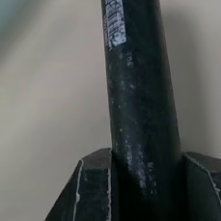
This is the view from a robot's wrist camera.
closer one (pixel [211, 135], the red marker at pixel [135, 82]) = the red marker at pixel [135, 82]
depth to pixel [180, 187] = 9 cm
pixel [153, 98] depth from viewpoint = 9 cm
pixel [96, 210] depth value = 7 cm
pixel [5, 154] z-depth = 12 cm
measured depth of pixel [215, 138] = 12 cm
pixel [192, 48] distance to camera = 13 cm
